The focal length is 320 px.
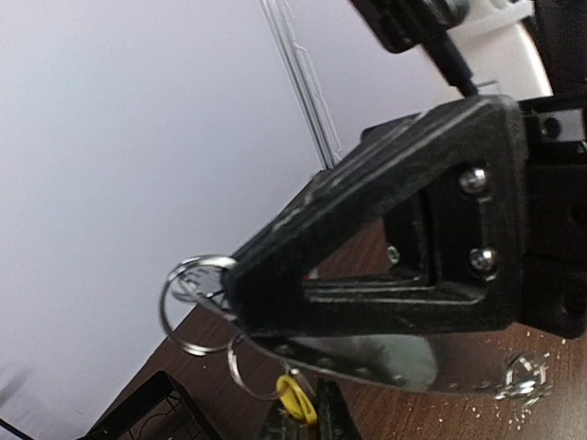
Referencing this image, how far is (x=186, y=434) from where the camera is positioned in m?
0.370

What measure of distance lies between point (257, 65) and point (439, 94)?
42.9 centimetres

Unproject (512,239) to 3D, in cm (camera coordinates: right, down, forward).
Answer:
(5.6, 0.5, 6.9)

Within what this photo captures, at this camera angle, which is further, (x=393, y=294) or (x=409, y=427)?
(x=409, y=427)

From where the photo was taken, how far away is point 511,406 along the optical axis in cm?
26.2

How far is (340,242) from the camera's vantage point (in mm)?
66

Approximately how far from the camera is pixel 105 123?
46.2cm

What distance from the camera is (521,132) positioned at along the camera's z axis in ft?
0.215

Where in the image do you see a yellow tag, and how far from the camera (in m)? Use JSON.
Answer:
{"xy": [295, 396], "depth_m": 0.080}

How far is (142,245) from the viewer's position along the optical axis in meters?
0.533

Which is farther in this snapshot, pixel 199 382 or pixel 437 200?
pixel 199 382

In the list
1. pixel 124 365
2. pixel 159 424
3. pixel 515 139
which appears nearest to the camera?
pixel 515 139

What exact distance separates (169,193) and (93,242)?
17.3 cm

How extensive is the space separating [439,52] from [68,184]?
1.750 ft

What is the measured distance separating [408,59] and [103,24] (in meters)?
0.617

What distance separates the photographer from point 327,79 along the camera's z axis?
77.1cm

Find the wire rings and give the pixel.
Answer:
(192,290)

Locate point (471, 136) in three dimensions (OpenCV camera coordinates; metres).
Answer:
(0.041, -0.020, 0.064)

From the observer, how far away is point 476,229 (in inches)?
2.78
